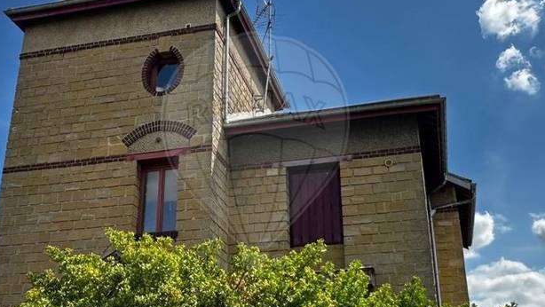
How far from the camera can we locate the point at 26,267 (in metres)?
11.5

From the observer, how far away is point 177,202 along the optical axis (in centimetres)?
1163

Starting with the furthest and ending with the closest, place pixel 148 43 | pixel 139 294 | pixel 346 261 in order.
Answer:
pixel 148 43 → pixel 346 261 → pixel 139 294

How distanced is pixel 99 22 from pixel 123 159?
360 cm

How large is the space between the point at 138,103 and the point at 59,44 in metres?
2.79

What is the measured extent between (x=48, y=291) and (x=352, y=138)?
6.63 m

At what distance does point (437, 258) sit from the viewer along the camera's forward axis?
530 inches

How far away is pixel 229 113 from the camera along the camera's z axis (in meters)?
13.0

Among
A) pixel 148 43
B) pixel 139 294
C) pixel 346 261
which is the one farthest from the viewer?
pixel 148 43

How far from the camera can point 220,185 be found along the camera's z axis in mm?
11845

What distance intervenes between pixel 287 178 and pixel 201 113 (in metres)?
2.18

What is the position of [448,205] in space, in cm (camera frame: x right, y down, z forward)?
(394, 116, 1353)

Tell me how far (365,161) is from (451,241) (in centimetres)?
377

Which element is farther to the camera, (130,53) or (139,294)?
(130,53)

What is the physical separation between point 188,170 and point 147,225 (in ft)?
4.51

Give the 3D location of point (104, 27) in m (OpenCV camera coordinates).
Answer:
(-3.84, -2.86, 13.50)

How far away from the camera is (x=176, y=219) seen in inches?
453

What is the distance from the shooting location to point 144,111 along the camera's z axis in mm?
12389

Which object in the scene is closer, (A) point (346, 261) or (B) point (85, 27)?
(A) point (346, 261)

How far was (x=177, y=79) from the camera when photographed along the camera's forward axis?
12585mm

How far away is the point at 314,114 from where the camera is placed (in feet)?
39.3

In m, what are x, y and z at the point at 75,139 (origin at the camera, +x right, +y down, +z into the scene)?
(-4.17, -0.29, 12.54)
